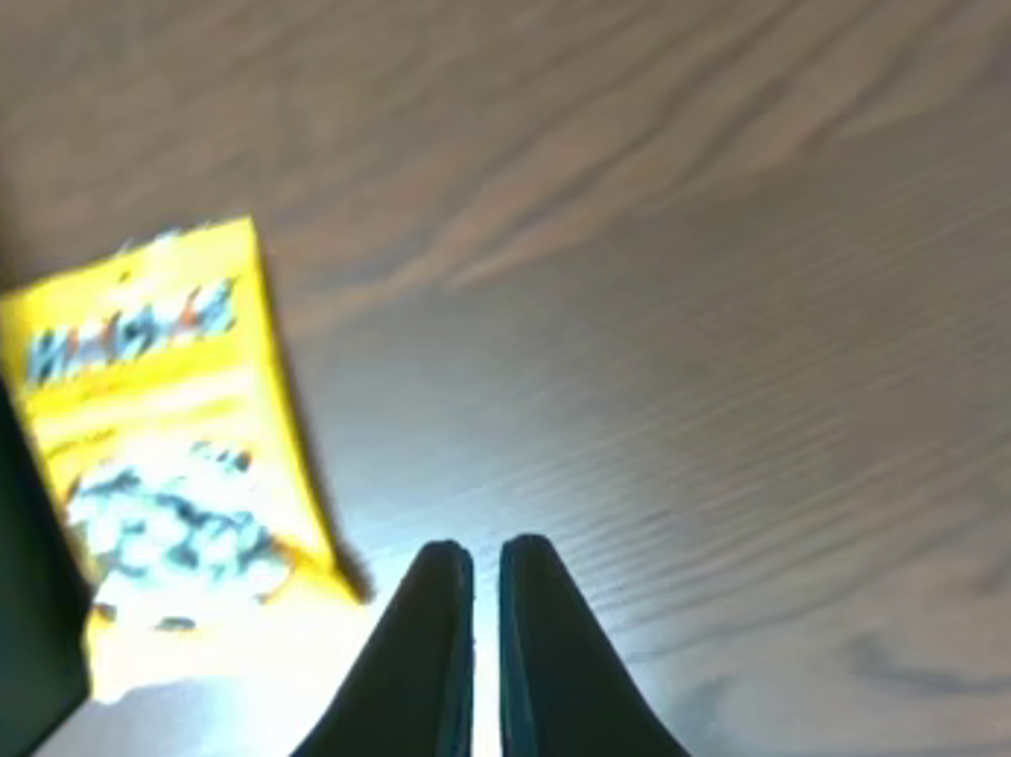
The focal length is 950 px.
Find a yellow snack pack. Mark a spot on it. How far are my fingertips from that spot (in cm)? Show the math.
Where the fingertips would meet: at (471, 609), depth: about 9.5 cm
Yellow snack pack: at (135, 340), depth: about 36.9 cm
Ahead = object depth - fingertip depth = 36.9 - 9.5 = 27.4 cm
Right of the fingertips: about -13.2 cm
Down from the fingertips: about -0.4 cm
Straight-line distance = sqrt(ahead^2 + right^2 + down^2) = sqrt(27.4^2 + (-13.2)^2 + (-0.4)^2) = 30.4 cm
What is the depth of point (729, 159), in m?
0.35
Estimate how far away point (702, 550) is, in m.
0.36
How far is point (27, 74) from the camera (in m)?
0.38
